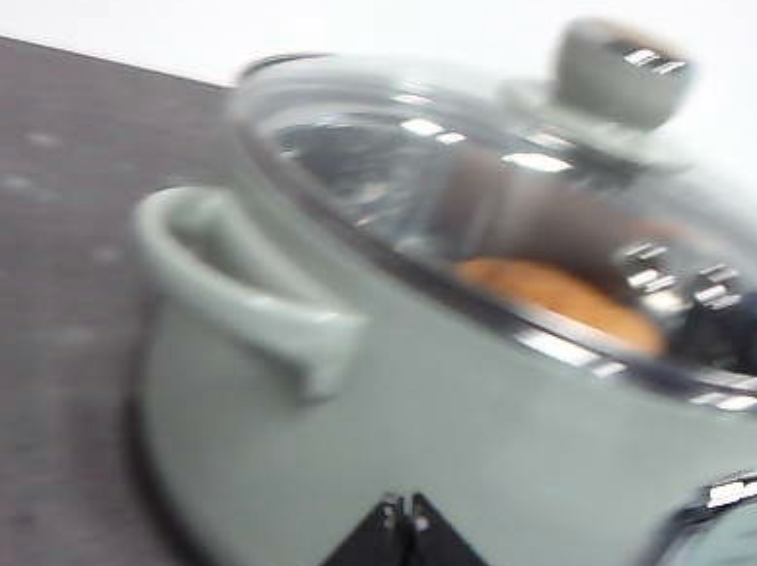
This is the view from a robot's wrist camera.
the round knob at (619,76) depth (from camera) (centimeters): 27
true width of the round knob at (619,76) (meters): 0.03
